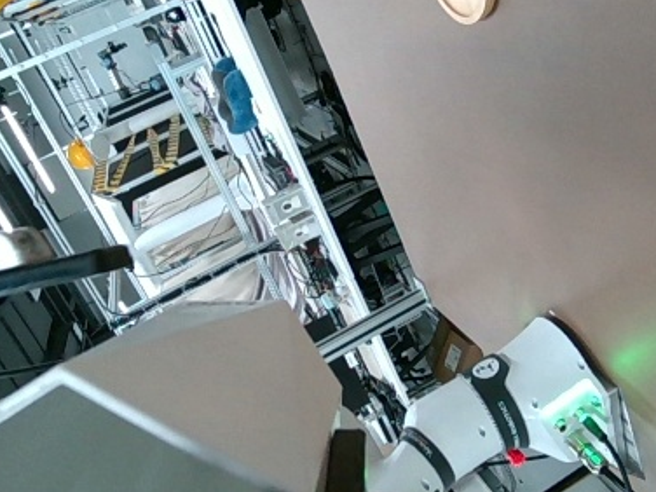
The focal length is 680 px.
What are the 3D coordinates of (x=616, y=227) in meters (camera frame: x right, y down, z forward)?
(0.291, -0.018, 0.662)

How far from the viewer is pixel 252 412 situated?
0.162 metres

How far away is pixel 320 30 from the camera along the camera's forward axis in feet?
4.615

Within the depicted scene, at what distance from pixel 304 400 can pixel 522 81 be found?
60.1cm

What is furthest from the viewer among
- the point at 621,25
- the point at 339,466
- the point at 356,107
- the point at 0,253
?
the point at 356,107

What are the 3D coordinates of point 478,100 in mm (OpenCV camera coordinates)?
(188, -182, 825)

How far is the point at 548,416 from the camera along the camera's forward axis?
885 millimetres

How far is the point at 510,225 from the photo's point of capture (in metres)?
0.931

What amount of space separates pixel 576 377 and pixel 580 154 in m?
0.354

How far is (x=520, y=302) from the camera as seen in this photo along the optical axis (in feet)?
3.410

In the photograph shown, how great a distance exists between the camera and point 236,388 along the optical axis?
0.171 metres

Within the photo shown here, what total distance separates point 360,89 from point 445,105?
1.422 ft

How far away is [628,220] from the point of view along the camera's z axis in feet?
2.078

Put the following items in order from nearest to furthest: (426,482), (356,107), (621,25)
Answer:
(621,25)
(426,482)
(356,107)

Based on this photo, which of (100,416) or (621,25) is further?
(621,25)

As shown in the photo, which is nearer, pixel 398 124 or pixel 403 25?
pixel 403 25

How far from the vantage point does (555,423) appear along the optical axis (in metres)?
0.890

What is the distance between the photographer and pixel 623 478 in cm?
89.6

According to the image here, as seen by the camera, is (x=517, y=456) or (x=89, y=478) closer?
(x=89, y=478)

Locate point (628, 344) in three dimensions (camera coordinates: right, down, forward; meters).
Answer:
(0.348, 0.114, 0.762)

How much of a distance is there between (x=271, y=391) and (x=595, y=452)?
864mm

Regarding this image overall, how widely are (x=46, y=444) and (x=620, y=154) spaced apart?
0.550 meters

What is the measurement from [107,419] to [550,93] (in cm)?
58.1
